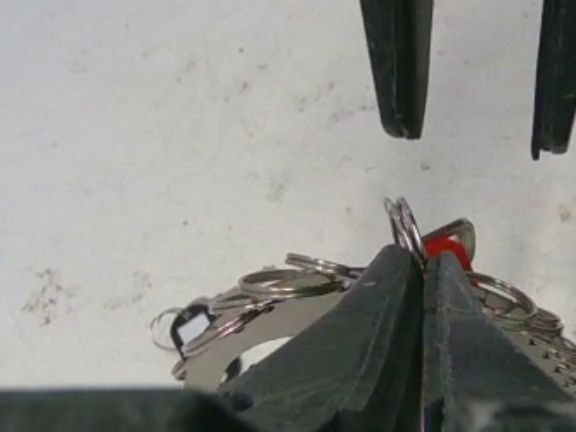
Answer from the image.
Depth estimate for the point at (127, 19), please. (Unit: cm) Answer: 59.4 centimeters
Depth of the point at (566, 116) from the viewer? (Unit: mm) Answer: 157 millimeters
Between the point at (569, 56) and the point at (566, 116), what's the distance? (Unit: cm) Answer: 1.5 centimeters
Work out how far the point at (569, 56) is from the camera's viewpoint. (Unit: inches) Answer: 5.8 inches
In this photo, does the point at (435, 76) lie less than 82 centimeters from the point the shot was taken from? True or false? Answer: true
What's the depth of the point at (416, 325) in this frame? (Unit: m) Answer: 0.119 meters
